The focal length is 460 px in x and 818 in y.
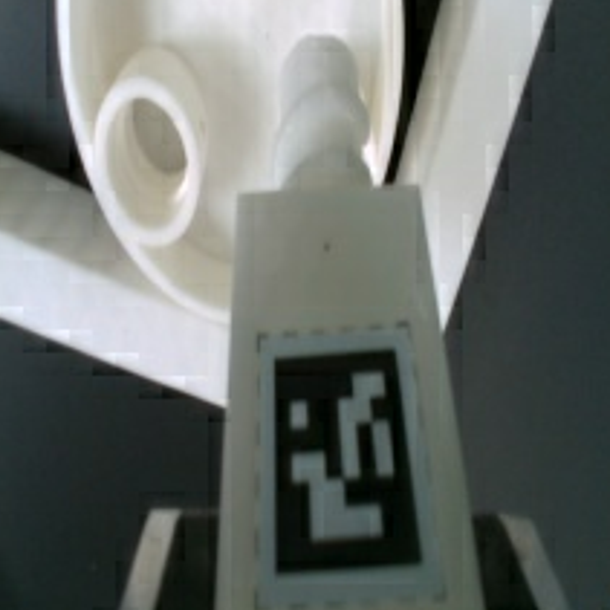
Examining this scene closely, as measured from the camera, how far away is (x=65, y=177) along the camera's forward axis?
0.584 feet

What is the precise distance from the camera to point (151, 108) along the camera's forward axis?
0.162 meters

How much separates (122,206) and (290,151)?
80mm

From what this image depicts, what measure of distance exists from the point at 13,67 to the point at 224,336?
0.094 m

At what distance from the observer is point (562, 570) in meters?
0.252

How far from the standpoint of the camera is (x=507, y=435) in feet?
0.725

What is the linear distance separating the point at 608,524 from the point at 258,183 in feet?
0.697

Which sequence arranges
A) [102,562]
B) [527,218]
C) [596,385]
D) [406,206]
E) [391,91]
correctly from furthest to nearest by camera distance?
[102,562] > [596,385] > [527,218] > [391,91] > [406,206]

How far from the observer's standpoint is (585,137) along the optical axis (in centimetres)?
17.8

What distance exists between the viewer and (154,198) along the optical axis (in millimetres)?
160

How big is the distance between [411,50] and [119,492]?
178 millimetres

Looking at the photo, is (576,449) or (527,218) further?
(576,449)

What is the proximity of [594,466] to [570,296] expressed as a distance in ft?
0.208

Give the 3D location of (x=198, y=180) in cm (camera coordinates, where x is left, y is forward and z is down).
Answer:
(3.5, 14.9, -2.3)

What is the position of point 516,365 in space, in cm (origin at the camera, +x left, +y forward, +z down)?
(-9.6, 20.9, 1.6)

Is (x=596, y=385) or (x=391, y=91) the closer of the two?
(x=391, y=91)

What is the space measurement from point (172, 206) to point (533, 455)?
182 mm

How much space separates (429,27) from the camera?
16.4cm

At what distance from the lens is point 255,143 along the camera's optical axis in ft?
0.542

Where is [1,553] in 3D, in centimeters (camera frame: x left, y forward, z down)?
(15.8, 23.9, 7.3)

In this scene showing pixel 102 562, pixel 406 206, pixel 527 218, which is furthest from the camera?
pixel 102 562

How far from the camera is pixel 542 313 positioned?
0.658 ft
